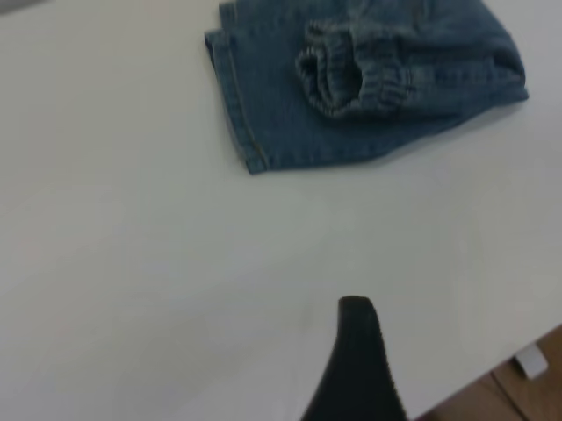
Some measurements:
Give me the depth of point (17, 386). Roughly is fine.
Answer:
40 cm
Give an estimate of the distance between point (529, 210) and the pants seen at (370, 88). Roughly is fine.
Answer:
18 cm
Who's closer to the camera, point (392, 278) or point (499, 123)?
Answer:
point (392, 278)
Estimate the camera's range to the pants seen at (370, 88). Roughly is fine.
Answer:
51 cm
what is distance of point (529, 210) to the camera
Roughly is fine.
Answer:
49 cm
For this image, is point (29, 220) less than 32 cm away from the camera? Answer yes or no.
Answer:
no
Any idea how far point (29, 220) is from point (392, 278)? Roughly is fine.
Answer:
32 cm
